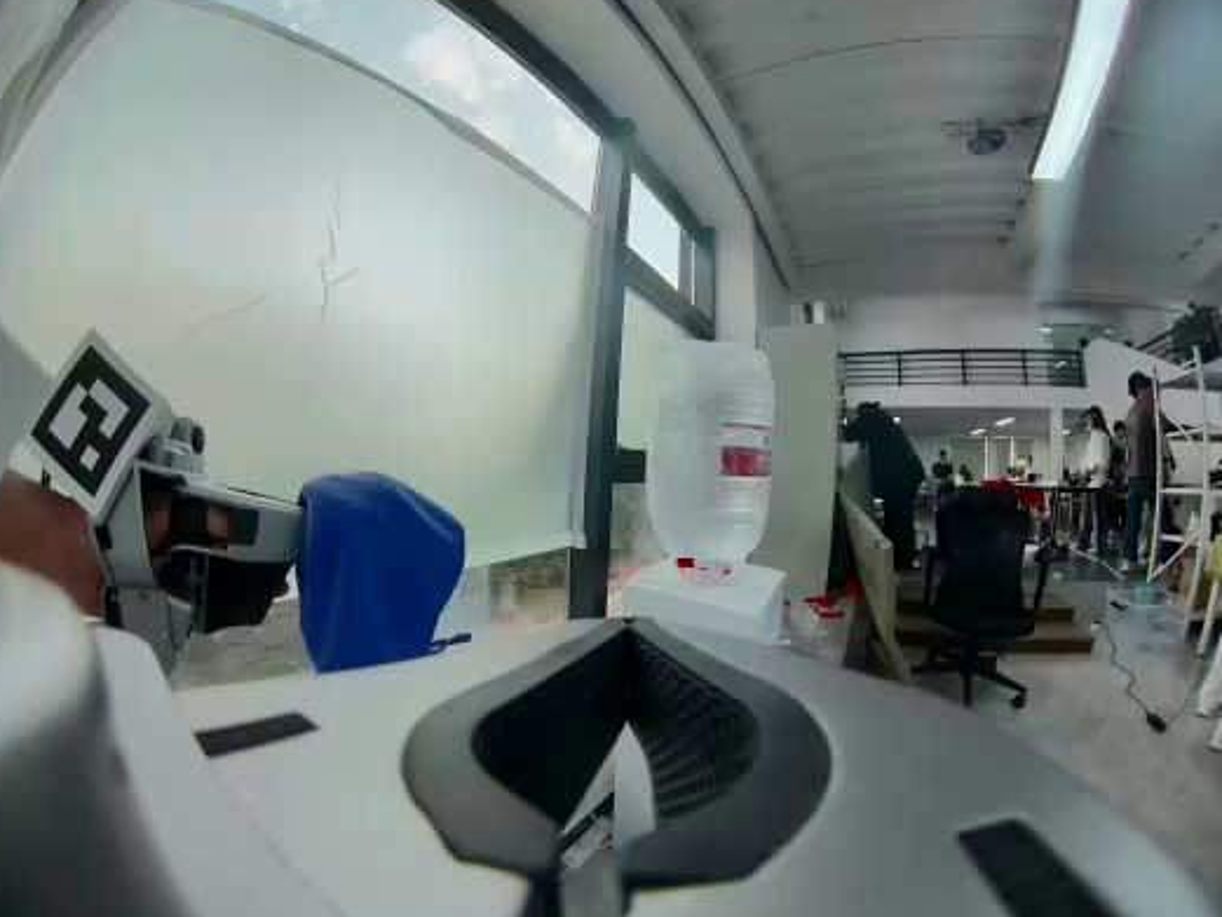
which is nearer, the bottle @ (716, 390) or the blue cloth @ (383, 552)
blue cloth
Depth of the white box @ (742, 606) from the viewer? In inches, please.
22.9
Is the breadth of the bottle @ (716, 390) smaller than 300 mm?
Yes
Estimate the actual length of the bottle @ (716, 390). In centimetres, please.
42.4
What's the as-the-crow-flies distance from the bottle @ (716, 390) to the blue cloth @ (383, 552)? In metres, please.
0.559
